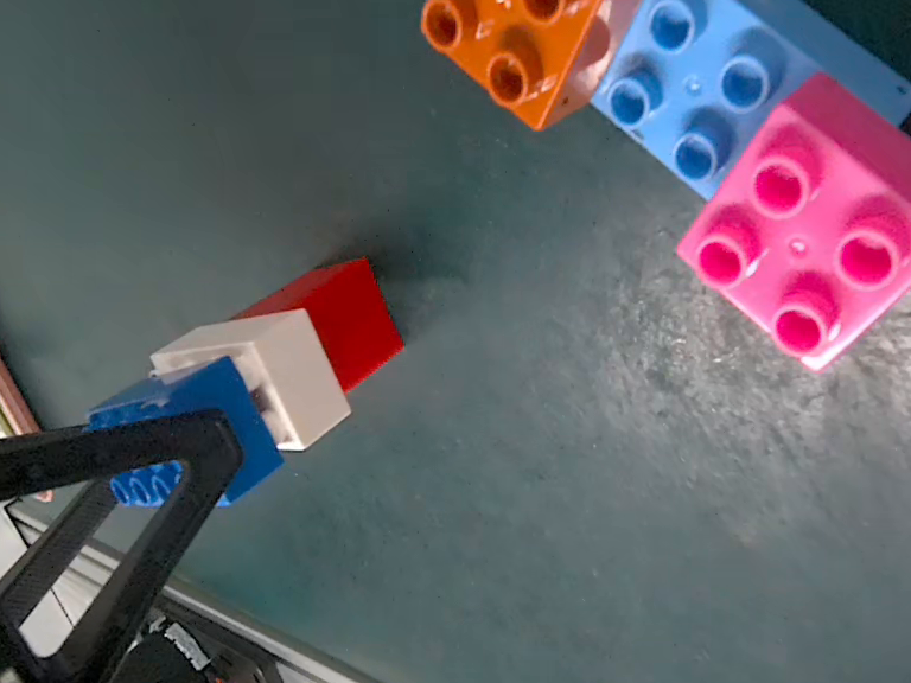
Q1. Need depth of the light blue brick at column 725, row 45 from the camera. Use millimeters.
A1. 143 mm

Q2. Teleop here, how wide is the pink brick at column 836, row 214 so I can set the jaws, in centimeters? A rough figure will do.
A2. 3 cm

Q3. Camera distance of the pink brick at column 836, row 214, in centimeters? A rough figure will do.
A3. 12 cm

